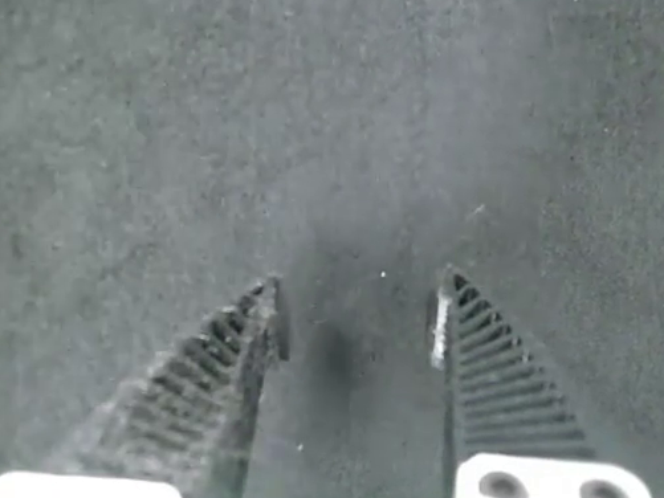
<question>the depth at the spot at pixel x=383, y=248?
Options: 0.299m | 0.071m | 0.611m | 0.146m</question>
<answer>0.146m</answer>
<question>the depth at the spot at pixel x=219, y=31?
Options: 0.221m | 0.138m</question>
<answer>0.138m</answer>
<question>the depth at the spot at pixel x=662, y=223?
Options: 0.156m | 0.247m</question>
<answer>0.156m</answer>
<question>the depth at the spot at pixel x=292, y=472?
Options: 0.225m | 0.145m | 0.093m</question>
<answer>0.145m</answer>
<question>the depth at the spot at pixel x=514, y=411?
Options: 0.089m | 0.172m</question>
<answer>0.089m</answer>
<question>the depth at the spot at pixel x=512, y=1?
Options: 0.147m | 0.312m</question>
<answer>0.147m</answer>
